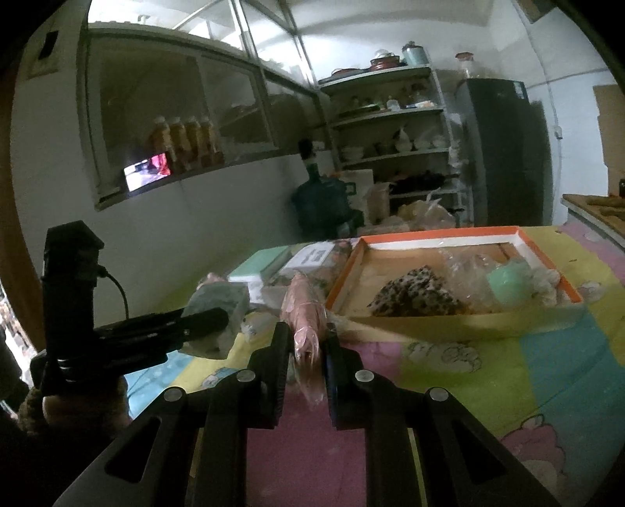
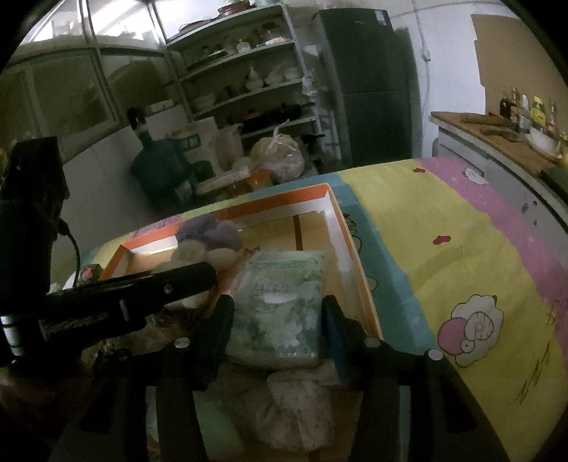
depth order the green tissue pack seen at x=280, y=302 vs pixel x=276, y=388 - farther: the green tissue pack seen at x=280, y=302
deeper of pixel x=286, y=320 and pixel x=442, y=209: pixel x=442, y=209
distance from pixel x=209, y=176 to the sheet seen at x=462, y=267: 117 cm
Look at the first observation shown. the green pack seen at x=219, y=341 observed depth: 17 cm
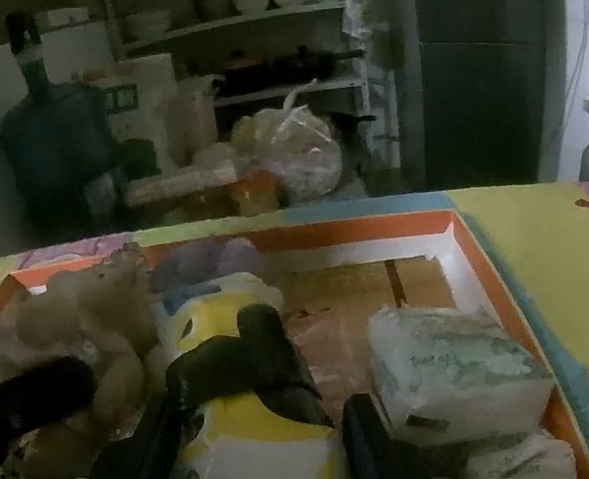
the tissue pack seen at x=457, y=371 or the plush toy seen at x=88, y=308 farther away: the plush toy
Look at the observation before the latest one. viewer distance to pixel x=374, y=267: 16 cm
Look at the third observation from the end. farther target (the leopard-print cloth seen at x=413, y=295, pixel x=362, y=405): the leopard-print cloth seen at x=413, y=295
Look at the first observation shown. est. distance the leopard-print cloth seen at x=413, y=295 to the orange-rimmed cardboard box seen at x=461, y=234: 20 cm
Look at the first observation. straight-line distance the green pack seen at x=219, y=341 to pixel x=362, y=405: 14 cm
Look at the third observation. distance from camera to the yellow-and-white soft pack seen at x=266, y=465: 9 cm
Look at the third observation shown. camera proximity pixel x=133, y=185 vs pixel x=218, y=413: pixel x=218, y=413
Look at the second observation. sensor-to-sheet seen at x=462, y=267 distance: 13 cm
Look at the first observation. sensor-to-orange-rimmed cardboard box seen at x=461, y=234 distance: 34 cm
